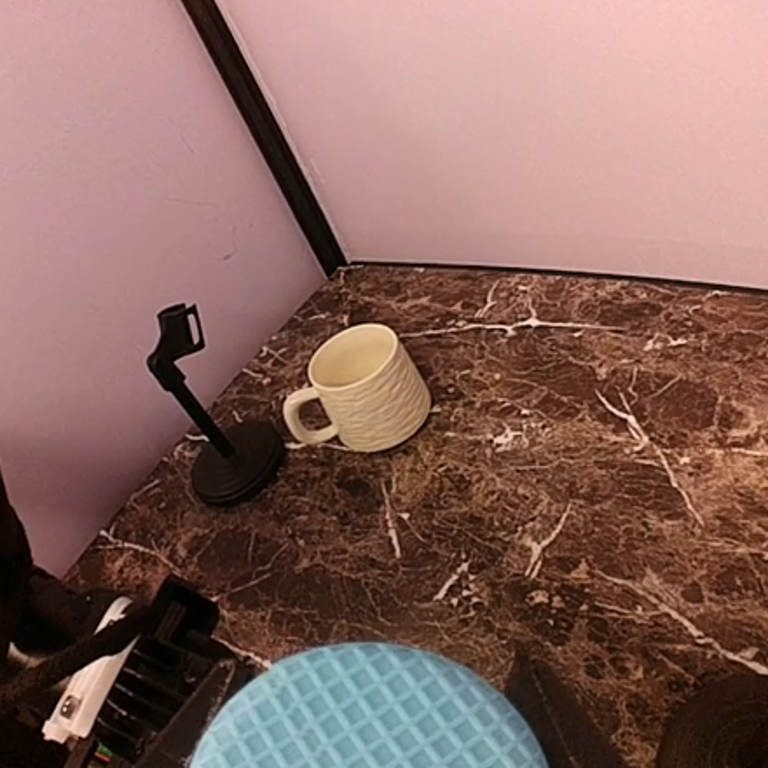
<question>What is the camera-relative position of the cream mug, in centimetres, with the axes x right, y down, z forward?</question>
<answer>(-0.8, 0.3, 52.5)</answer>
